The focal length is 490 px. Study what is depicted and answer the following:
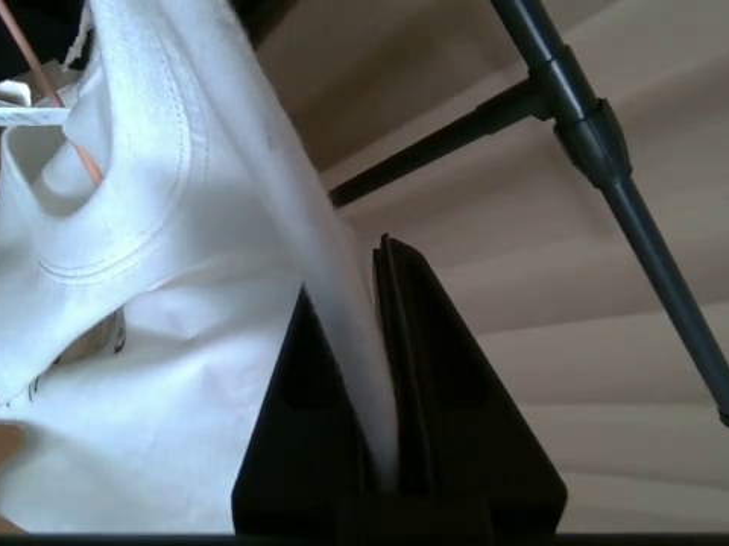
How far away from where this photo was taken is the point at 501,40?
0.537 m

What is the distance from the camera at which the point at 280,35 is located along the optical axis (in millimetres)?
709

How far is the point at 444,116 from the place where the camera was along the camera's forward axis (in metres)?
0.633

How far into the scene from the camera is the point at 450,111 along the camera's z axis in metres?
0.626

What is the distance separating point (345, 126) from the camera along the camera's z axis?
74.8 centimetres

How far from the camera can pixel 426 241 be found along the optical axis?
83.3 cm
